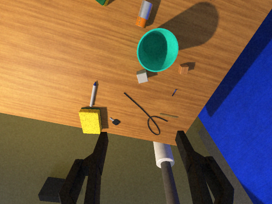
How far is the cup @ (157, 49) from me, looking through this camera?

About 0.358 m

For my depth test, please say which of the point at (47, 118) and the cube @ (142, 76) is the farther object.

The point at (47, 118)

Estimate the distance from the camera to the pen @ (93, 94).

About 0.430 m

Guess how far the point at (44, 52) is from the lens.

About 0.367 m

